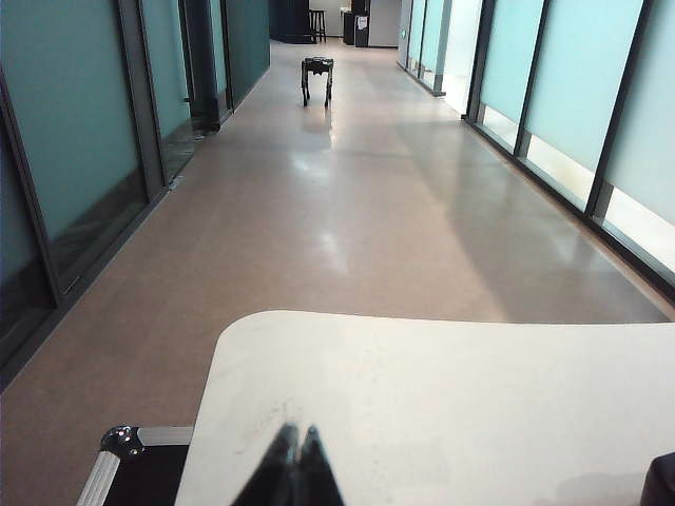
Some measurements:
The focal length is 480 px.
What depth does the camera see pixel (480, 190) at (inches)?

117.0 in.

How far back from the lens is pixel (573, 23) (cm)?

266.3 cm.

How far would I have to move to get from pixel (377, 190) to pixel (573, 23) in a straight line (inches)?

55.6 in.

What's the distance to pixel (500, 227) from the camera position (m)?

2.493 m.

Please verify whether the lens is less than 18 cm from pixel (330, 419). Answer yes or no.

No.

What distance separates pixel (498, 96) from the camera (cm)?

375.9 cm.

